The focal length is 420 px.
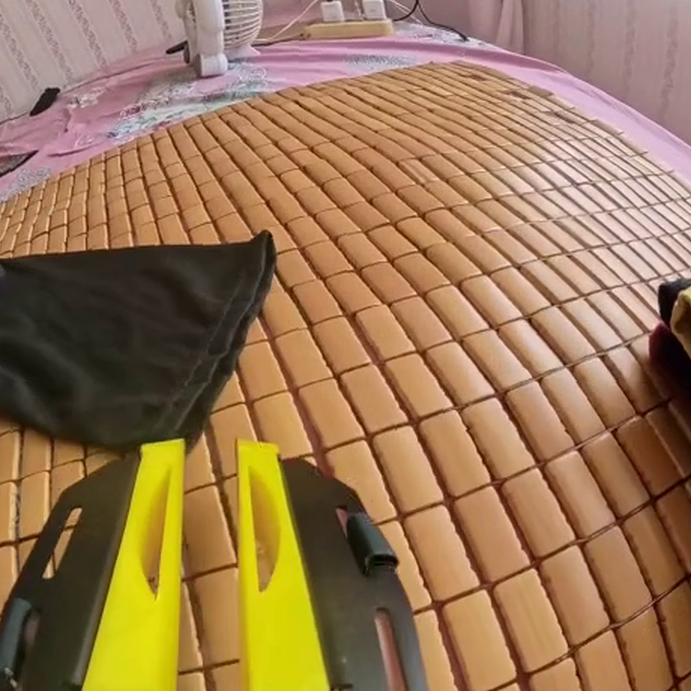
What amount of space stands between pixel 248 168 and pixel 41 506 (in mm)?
402

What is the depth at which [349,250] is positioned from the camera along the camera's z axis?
337mm

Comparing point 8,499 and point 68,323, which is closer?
point 8,499

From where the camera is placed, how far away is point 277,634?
0.06 meters

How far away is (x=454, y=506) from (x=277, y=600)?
0.15 m

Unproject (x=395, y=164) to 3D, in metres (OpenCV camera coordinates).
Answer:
(0.059, -0.184, 0.430)

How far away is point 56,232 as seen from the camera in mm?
430

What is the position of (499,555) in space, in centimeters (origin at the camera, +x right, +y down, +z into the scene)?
(7.9, 9.2, 18.3)

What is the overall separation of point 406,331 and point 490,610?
16.7 centimetres

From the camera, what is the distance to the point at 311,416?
0.23 metres

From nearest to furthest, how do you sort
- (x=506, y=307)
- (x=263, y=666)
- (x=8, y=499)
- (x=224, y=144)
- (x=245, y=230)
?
1. (x=263, y=666)
2. (x=8, y=499)
3. (x=506, y=307)
4. (x=245, y=230)
5. (x=224, y=144)

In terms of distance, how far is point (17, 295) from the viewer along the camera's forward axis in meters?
0.34

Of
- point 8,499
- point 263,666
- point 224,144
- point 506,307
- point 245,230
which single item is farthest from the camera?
point 224,144

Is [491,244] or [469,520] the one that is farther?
[491,244]

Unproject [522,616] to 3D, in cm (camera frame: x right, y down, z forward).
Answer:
(9.0, 11.3, 16.4)

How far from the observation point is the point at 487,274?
0.31 m

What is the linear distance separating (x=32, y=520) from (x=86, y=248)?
310 millimetres

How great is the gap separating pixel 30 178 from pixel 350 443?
2.539 ft

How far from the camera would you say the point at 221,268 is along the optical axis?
0.33 m

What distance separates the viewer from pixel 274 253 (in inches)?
13.14

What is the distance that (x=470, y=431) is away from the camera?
0.744 ft

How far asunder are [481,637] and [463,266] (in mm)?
241

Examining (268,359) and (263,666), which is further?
(268,359)
